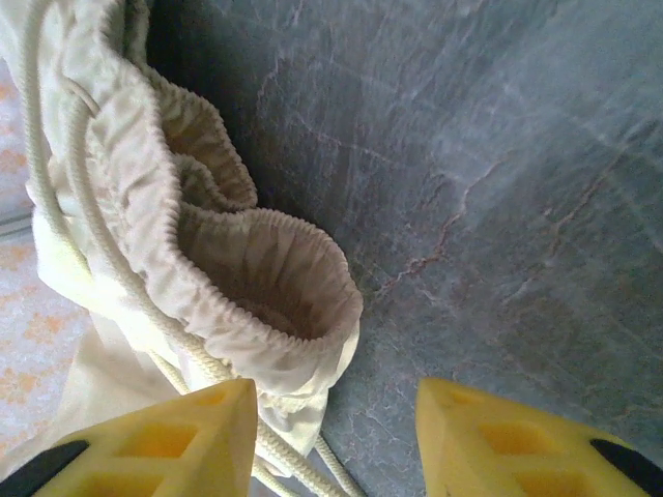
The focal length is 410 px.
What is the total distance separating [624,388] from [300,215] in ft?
0.31

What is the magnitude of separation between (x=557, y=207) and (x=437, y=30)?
40mm

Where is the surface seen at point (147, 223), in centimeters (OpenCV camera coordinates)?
(-4.8, -0.6, 10.3)

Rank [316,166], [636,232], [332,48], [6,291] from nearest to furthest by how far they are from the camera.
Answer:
[636,232]
[332,48]
[316,166]
[6,291]

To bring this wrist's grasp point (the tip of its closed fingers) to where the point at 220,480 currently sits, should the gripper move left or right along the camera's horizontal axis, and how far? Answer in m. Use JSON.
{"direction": "left", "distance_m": 0.019}

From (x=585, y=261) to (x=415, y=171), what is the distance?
0.127 ft

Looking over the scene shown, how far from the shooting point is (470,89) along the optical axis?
7.5 centimetres

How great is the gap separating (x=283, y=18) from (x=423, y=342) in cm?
9.4

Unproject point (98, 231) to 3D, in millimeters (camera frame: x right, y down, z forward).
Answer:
(-69, -4, 118)

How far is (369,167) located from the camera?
4.02 inches

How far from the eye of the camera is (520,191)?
0.247ft

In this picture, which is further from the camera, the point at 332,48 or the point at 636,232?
the point at 332,48

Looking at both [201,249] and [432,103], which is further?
[201,249]

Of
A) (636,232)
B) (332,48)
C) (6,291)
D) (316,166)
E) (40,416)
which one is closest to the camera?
(636,232)

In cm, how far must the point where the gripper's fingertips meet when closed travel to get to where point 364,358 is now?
4.5

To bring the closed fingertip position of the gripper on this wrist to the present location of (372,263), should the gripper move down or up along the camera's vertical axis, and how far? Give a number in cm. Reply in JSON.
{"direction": "up", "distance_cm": 3.0}

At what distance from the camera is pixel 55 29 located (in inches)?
4.53

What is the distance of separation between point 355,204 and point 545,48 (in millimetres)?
59

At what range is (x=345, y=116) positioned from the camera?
0.10 metres

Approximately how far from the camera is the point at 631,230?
2.52 inches

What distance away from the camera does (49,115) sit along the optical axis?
12.4 centimetres

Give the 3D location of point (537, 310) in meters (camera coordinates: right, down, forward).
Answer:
(0.041, 0.013, 0.082)

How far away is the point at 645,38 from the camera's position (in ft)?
0.18

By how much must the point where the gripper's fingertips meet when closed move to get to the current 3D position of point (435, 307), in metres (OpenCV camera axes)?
(0.025, -0.019, 0.010)

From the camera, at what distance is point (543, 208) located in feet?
0.24
